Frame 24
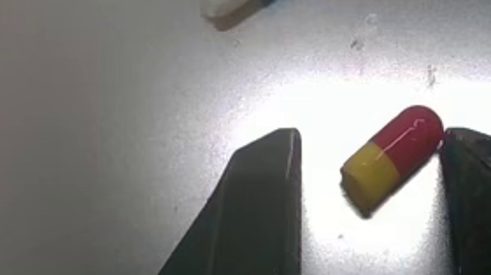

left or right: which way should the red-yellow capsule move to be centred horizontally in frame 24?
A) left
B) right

A) left

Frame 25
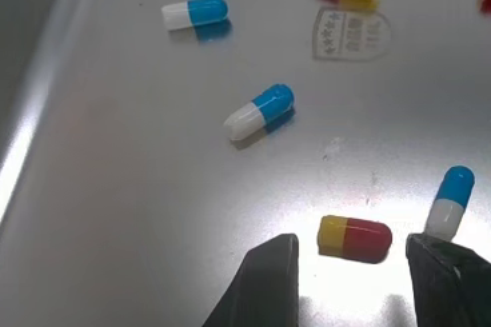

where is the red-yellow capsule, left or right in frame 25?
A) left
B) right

B) right

